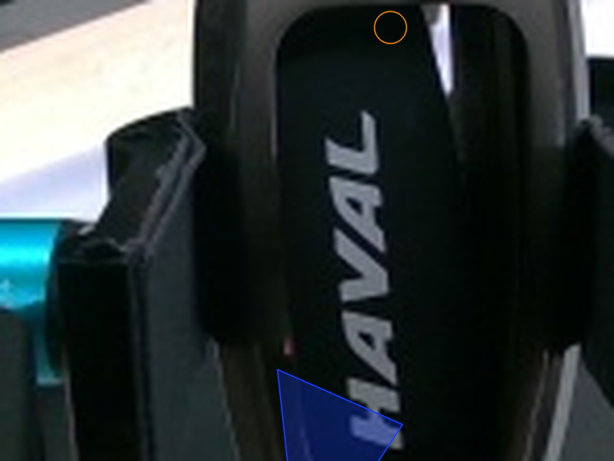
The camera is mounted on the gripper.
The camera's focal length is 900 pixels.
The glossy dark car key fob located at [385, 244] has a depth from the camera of 8.1cm.
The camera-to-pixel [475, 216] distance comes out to 8.2cm.
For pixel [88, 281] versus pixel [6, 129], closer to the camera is pixel [88, 281].
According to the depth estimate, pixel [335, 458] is 8.6cm from the camera.
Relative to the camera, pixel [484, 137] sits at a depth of 8.1cm.
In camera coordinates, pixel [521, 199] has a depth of 8.0cm.
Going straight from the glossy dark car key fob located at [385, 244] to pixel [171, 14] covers 34.6cm.
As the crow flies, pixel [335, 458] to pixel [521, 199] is 3.0cm.
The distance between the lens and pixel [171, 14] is 40.4cm.
